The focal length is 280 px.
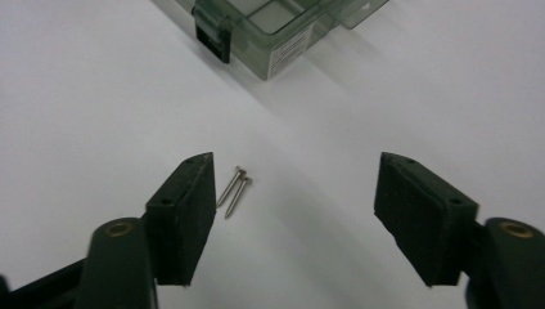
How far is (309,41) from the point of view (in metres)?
0.173

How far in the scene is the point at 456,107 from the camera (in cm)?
17.9

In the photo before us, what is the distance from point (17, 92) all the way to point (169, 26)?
0.095 meters

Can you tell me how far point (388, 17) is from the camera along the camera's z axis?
0.660 ft

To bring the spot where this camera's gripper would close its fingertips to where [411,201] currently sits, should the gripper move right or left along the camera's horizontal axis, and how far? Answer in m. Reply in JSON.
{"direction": "right", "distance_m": 0.031}

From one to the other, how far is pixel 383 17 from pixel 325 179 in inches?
5.19

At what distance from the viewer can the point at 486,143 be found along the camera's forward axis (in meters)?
0.171

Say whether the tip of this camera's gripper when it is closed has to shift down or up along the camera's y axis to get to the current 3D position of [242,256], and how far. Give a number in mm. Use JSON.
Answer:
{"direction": "down", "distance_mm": 44}

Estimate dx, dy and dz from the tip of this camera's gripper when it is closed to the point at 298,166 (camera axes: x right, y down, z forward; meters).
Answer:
(0.006, 0.000, 0.044)

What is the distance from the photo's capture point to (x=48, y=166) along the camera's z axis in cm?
14.5

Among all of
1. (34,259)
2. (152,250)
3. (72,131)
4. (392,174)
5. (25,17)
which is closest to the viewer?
(152,250)

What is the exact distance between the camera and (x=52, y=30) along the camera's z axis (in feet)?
0.574

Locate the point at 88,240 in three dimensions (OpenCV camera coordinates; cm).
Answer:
(-8.9, 4.2, 13.4)

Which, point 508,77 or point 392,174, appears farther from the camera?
point 508,77

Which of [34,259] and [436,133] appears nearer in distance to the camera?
[34,259]

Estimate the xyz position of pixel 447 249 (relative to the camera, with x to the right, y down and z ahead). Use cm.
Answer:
(4.3, 2.3, 6.8)

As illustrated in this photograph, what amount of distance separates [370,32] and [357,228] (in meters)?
0.135

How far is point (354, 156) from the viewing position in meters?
0.161

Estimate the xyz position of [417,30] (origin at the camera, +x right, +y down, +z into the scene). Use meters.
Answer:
(0.104, -0.089, 0.199)

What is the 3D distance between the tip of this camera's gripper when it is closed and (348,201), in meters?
0.055

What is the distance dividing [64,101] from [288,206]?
141 mm

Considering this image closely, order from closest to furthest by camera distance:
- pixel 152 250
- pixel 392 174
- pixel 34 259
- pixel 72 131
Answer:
pixel 152 250
pixel 392 174
pixel 34 259
pixel 72 131

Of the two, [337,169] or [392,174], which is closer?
[392,174]

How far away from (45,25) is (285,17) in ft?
0.506

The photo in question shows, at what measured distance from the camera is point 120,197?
143 mm

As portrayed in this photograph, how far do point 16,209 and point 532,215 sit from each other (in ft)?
0.900

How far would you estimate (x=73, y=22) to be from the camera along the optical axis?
178 millimetres
